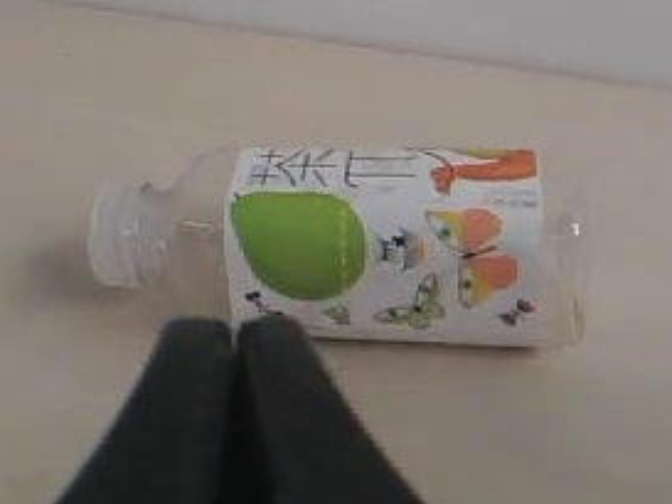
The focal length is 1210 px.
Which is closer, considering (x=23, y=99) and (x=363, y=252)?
(x=363, y=252)

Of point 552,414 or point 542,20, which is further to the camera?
point 542,20

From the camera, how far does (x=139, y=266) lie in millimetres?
464

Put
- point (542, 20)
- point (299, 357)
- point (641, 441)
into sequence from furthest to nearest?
point (542, 20) > point (641, 441) > point (299, 357)

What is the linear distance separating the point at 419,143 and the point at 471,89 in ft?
0.206

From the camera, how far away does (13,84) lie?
664 mm

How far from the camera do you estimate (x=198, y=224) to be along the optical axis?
449mm

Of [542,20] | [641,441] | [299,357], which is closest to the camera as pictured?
[299,357]

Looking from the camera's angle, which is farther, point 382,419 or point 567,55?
point 567,55

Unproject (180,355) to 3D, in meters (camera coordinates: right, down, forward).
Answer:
(-0.014, 0.009, 0.109)

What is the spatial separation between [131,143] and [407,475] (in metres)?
0.257

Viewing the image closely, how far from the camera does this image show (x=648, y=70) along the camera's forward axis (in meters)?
0.624

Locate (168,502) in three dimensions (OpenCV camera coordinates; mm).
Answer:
(-12, 17, 86)

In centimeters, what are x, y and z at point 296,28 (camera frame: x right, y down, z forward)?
(-2.2, -13.0, 69.9)

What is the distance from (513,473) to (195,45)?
0.370m

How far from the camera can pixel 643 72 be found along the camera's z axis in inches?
24.67

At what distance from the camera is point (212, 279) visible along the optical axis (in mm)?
450

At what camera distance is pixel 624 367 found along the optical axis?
451mm

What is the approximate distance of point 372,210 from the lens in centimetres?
43.1

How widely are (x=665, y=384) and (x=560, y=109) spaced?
0.204m

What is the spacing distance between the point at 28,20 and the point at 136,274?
0.338 meters

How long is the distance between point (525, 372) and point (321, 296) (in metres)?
0.077

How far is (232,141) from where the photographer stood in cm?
59.7
